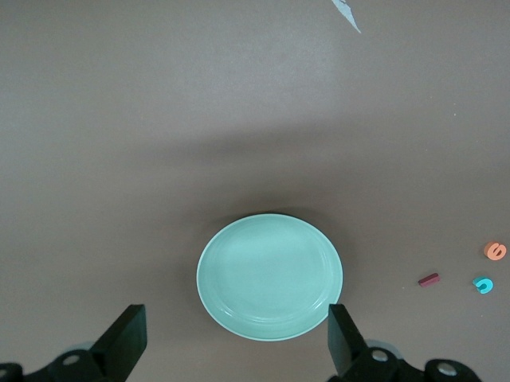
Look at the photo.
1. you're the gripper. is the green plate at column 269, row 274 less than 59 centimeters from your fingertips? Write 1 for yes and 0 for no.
1
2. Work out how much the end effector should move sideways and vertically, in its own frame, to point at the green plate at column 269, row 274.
2.7 centimeters right, 7.4 centimeters down
